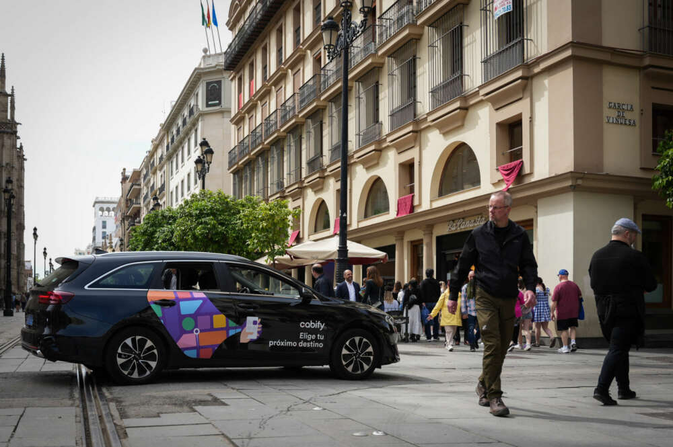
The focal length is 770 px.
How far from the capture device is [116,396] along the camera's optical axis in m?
7.91

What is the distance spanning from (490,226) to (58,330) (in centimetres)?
497

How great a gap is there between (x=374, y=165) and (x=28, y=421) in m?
21.9

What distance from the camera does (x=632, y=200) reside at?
59.3 feet

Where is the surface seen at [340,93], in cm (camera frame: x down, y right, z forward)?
(-511, 15, 3030)

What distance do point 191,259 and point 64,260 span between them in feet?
5.02

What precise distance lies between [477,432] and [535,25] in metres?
14.6

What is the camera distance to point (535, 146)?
18438 mm

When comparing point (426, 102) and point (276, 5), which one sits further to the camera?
point (276, 5)

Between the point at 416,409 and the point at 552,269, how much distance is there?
462 inches

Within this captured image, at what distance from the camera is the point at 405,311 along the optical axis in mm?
18766

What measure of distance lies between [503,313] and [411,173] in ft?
62.1

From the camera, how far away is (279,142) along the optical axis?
3869 centimetres

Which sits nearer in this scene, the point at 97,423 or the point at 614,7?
the point at 97,423

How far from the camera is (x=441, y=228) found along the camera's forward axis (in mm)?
23391

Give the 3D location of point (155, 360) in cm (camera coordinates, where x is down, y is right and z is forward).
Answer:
(161, -213, 905)

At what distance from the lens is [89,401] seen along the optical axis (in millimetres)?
7555

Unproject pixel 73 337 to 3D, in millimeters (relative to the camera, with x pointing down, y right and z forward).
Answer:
(1286, -2980, 8703)

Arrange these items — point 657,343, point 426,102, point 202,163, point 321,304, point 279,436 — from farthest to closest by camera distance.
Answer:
point 202,163 → point 426,102 → point 657,343 → point 321,304 → point 279,436

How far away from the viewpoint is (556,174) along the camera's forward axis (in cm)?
1747

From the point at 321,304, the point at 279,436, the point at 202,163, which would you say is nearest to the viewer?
the point at 279,436

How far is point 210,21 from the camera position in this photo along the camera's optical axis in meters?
53.0
